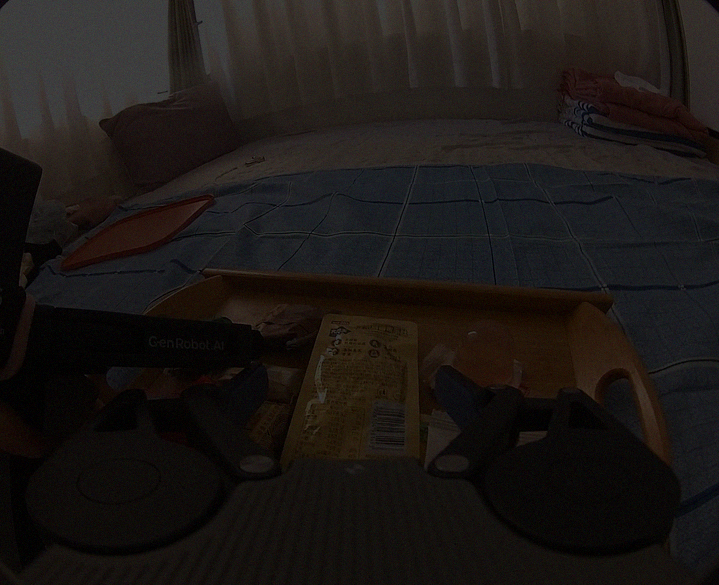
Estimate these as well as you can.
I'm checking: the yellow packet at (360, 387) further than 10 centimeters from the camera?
Yes

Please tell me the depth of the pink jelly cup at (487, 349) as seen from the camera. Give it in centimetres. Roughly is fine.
16 centimeters

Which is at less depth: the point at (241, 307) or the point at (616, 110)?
The point at (241, 307)

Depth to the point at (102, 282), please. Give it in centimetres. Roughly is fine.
40 centimeters

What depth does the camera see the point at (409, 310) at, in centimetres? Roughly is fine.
25 centimeters

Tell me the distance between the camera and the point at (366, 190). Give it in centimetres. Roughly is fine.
52 centimeters

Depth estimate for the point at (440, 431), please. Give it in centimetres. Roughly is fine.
14 centimeters

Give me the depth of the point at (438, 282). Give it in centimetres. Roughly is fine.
25 centimeters

